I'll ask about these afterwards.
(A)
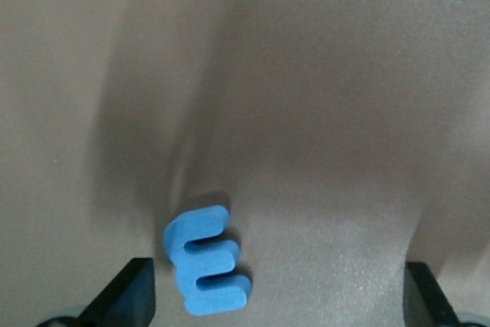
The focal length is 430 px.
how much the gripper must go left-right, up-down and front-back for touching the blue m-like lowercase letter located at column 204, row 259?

left 2.5 centimeters, then up 1.6 centimeters, then back 1.6 centimeters

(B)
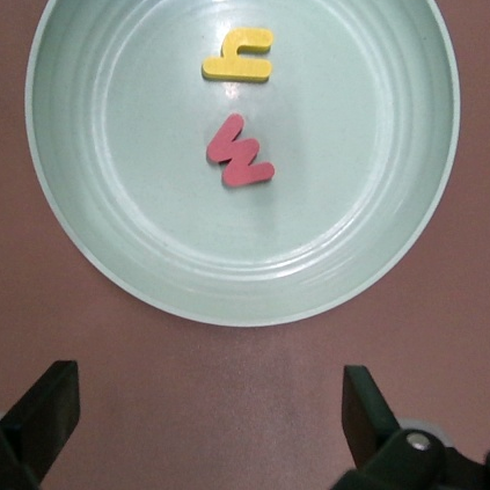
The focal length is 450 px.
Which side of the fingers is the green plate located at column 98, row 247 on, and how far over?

left 5.5 centimeters

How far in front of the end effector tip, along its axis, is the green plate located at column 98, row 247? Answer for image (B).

4.8 centimeters

